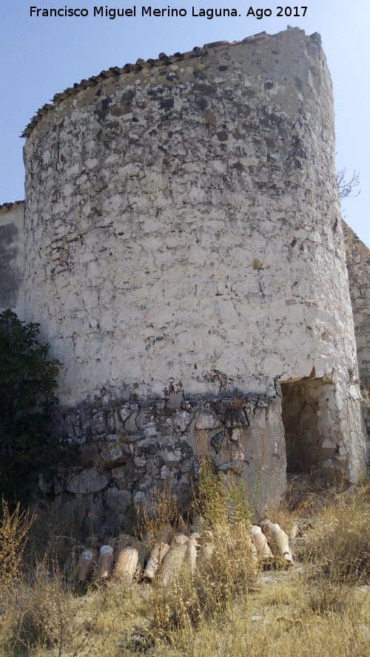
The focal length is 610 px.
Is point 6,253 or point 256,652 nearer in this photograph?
point 256,652

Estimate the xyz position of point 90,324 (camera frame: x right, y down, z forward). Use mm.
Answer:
(-1091, -43, 7098)

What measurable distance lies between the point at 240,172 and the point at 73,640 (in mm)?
5156

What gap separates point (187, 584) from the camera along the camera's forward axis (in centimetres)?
429

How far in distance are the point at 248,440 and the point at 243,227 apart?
2.41m

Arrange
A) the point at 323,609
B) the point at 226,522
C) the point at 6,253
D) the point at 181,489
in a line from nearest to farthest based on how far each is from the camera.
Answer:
the point at 323,609
the point at 226,522
the point at 181,489
the point at 6,253

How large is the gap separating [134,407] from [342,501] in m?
2.39

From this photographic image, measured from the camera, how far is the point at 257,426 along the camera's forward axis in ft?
21.4

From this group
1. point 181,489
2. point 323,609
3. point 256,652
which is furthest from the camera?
point 181,489

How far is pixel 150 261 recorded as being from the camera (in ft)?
22.7

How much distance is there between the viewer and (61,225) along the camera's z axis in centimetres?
758

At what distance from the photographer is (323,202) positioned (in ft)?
25.3

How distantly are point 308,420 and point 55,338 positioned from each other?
3.27 metres

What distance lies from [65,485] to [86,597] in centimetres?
218

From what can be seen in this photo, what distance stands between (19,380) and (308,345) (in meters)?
3.40

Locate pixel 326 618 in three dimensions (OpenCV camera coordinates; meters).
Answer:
(0.93, 1.90, 4.02)

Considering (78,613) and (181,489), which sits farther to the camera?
(181,489)

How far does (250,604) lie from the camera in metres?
4.15

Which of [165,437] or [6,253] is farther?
[6,253]

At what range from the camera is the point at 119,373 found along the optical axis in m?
6.80

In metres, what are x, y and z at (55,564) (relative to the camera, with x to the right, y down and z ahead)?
(-1.13, 2.05, 5.34)

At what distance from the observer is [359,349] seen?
33.7 feet

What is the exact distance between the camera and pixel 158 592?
165 inches
